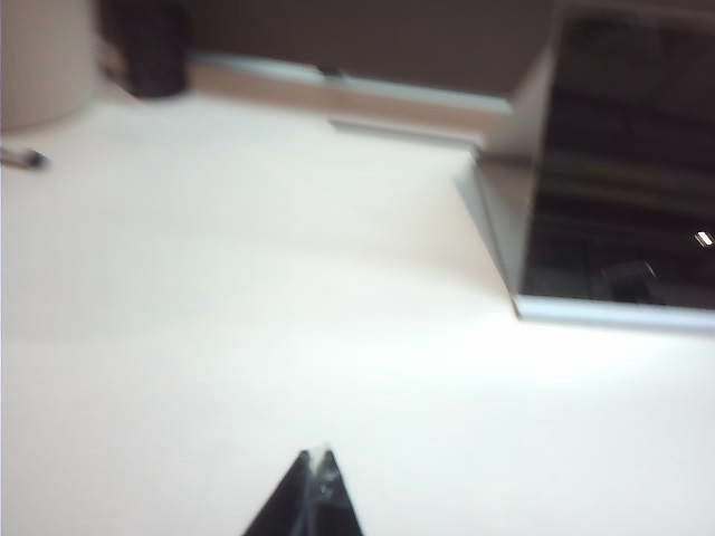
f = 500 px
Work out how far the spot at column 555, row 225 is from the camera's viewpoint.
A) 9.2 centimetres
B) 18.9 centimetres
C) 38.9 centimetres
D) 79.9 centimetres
C) 38.9 centimetres

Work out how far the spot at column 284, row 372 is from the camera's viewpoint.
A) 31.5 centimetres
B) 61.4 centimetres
A) 31.5 centimetres

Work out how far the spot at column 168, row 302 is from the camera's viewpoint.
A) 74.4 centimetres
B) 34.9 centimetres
B) 34.9 centimetres

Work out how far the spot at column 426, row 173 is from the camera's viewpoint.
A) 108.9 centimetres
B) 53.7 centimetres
B) 53.7 centimetres

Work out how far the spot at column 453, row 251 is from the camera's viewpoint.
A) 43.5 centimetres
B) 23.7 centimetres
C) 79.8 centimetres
A) 43.5 centimetres

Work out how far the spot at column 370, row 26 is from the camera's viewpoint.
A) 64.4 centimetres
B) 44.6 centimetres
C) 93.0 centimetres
A) 64.4 centimetres

